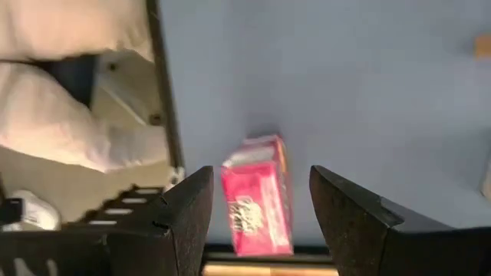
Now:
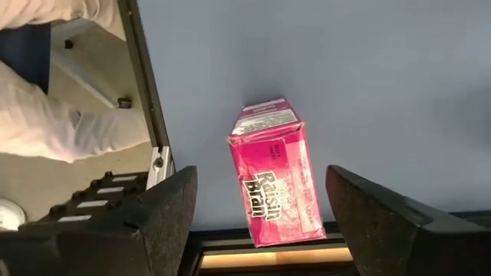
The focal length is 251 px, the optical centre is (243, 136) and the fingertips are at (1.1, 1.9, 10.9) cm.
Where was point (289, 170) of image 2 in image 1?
[263, 197]
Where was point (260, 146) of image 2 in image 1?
[243, 177]
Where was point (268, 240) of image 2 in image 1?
[246, 250]
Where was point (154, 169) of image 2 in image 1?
[169, 186]
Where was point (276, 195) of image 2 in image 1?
[253, 215]
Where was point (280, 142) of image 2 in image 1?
[257, 175]
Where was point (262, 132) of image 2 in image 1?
[245, 165]
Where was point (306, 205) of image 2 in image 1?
[275, 225]
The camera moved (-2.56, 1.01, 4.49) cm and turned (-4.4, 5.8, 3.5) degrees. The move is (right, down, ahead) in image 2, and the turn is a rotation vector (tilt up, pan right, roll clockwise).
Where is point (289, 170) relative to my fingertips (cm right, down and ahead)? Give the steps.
In image 1: (263, 197)
Lens distortion: small
Without the rotation = (263, 197) rotated by (4.4, -5.8, -3.5) degrees = (240, 176)
Shift in x = 240 − 289 = -49 px
Pixels from centre = 240 − 243 = -3 px
Depth = (focal length × move right − pixels from centre × move ahead) / shift = (251 × (-2.56) − (-3) × 4.49) / (-49) = (-642.56 − (-13.47)) / (-49) = -629.09 / (-49) = 12.8 cm
Right of the camera = (x − centre x) × depth / focal length = (289 − 243) × 12.8 / 251 = 2.3 cm
Down from the camera = (y − centre y) × depth / focal length = (170 − 136) × 12.8 / 251 = 1.7 cm
From the fingertips = (right, down, depth) − fingertips = (2.3, 1.7, 12.8) − (1.1, 1.9, 10.9) = (1.2, -0.2, 1.9) cm
Would closing now pinch that exact spot? no
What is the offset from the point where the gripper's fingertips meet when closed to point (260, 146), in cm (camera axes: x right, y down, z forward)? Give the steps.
In image 1: (243, 177)
Lens distortion: small
Without the rotation = (243, 177) rotated by (4.4, -5.8, -3.5) degrees = (220, 158)
Shift in x = 220 − 260 = -40 px
Pixels from centre = 220 − 243 = -23 px
Depth = (focal length × move right − pixels from centre × move ahead) / shift = (251 × (-2.56) − (-23) × 4.49) / (-40) = (-642.56 − (-103.27)) / (-40) = -539.29 / (-40) = 13.5 cm
Right of the camera = (x − centre x) × depth / focal length = (260 − 243) × 13.5 / 251 = 0.9 cm
Down from the camera = (y − centre y) × depth / focal length = (146 − 136) × 13.5 / 251 = 0.5 cm
From the fingertips = (right, down, depth) − fingertips = (0.9, 0.5, 13.5) − (1.1, 1.9, 10.9) = (-0.2, -1.4, 2.6) cm
Would closing now pinch that exact spot? no
